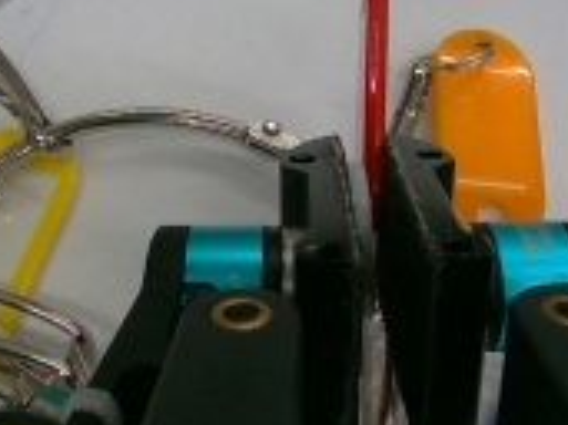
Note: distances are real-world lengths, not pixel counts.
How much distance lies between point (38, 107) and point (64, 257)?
3.0 centimetres

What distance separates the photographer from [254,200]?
5.43 inches

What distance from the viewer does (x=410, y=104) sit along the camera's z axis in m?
0.145

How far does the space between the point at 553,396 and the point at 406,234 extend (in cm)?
3.1

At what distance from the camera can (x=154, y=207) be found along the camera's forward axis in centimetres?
13.6

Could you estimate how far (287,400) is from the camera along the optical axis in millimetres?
59

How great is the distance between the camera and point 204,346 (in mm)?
66

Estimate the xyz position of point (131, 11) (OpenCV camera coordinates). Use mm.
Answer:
(-33, -44, 155)

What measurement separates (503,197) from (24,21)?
0.343 feet

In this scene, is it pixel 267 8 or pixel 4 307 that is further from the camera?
pixel 267 8

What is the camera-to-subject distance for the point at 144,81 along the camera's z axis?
148mm

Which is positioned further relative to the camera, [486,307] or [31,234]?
[31,234]

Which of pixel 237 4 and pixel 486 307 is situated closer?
pixel 486 307

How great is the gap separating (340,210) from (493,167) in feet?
0.188

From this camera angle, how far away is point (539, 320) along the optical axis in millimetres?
69

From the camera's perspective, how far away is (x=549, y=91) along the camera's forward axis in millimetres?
154

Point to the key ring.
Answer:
(81, 224)

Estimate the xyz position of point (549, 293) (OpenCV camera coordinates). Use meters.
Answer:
(0.027, 0.008, 0.073)
